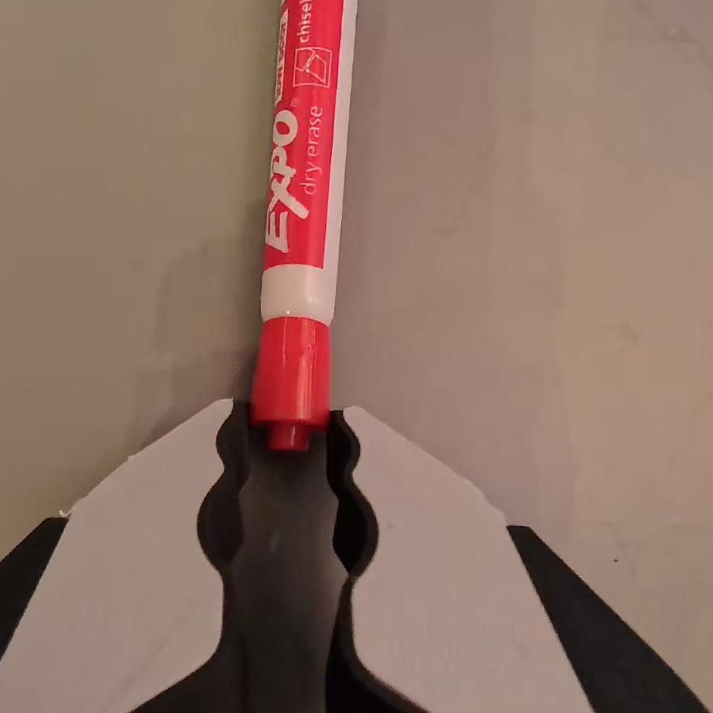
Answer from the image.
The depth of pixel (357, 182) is 165mm.
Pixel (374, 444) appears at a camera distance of 112mm.
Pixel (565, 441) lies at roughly 162mm from the camera.
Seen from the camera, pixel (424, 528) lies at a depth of 91mm.
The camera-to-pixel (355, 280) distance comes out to 159mm.
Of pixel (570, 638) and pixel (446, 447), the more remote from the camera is pixel (446, 447).
